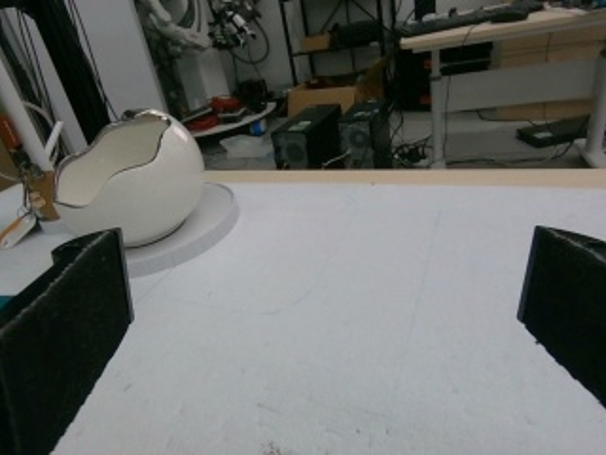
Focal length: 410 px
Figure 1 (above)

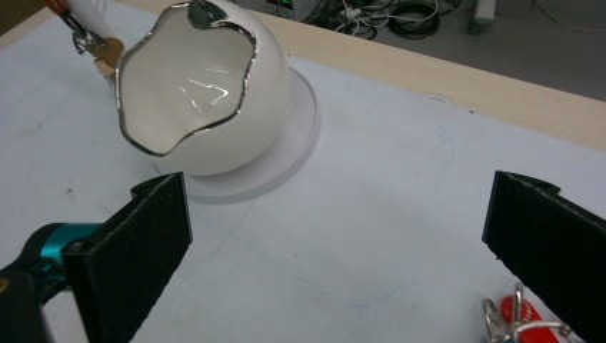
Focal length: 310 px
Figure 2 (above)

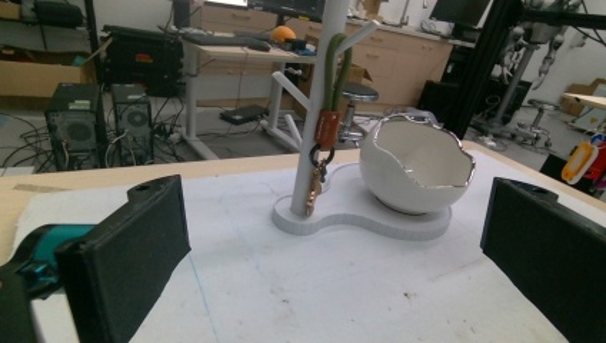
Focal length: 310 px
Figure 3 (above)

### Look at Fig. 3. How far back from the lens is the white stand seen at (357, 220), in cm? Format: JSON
{"result_cm": 36.4}

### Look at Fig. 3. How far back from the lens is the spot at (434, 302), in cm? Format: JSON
{"result_cm": 28.4}

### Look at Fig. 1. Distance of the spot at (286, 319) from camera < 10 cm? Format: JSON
{"result": false}

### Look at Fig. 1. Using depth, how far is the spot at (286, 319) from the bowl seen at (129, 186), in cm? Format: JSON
{"result_cm": 15.7}

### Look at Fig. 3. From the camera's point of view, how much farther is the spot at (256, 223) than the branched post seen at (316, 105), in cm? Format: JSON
{"result_cm": 5.4}

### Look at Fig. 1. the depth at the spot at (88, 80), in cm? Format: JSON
{"result_cm": 132.5}

